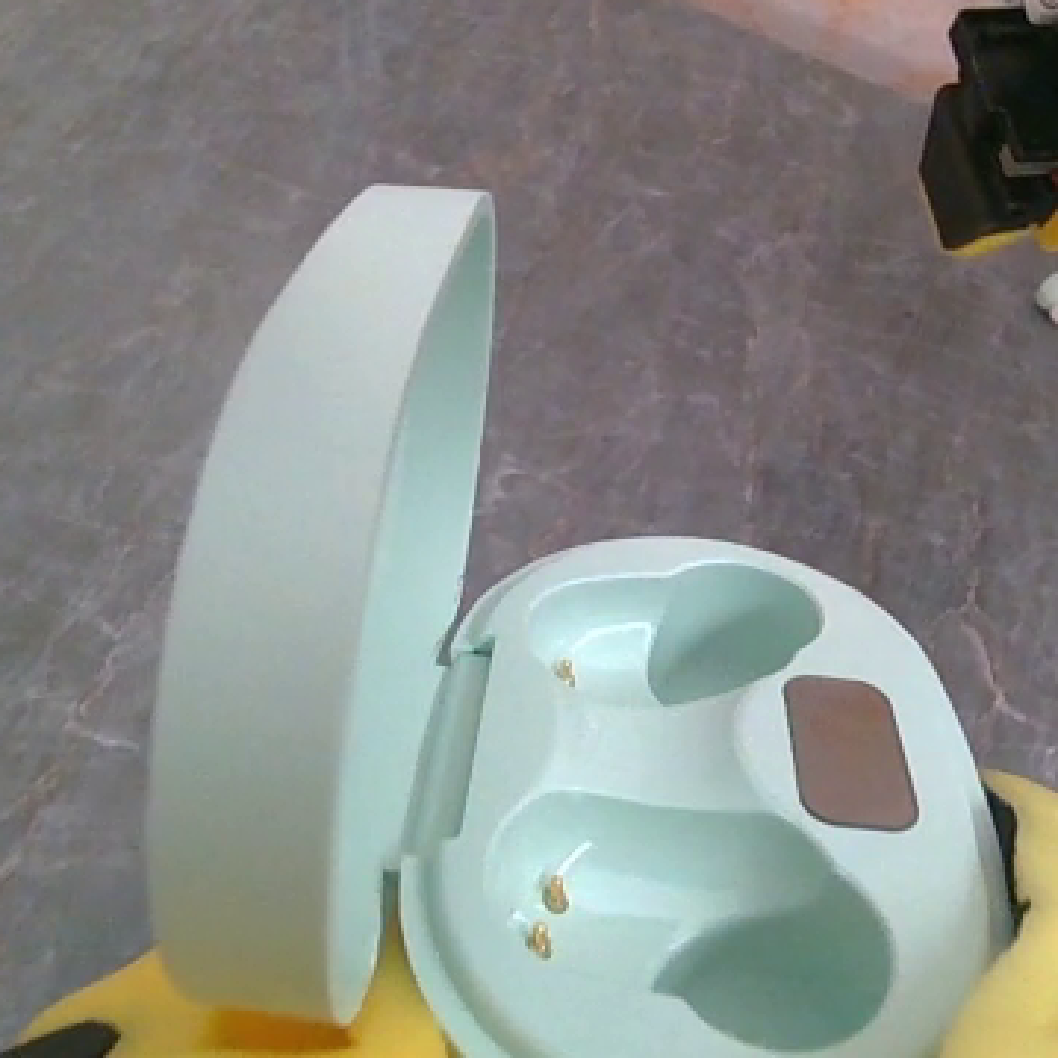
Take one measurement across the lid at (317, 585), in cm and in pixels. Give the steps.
Actual size ≈ 4.9 cm
Edges: (239, 1006), (392, 189)
Apparent size = √((392 - 239)² + (1006 - 189)²) = 831 px
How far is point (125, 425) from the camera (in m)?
0.406
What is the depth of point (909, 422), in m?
0.472
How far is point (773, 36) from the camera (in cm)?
71.1
